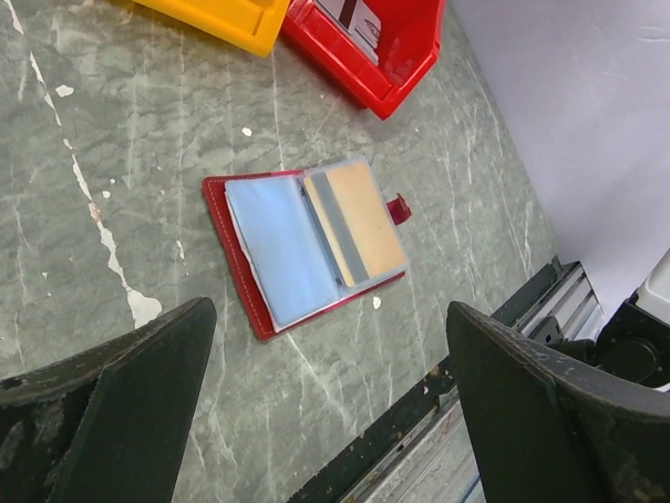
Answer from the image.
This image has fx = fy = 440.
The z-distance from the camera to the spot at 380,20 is 47 cm.
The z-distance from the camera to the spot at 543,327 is 51 cm.
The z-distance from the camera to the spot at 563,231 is 68 cm.
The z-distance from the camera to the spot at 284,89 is 34 cm.
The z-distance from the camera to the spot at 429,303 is 39 cm.
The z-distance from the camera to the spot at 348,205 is 32 cm.
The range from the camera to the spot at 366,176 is 33 cm.
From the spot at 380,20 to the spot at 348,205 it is 26 cm.
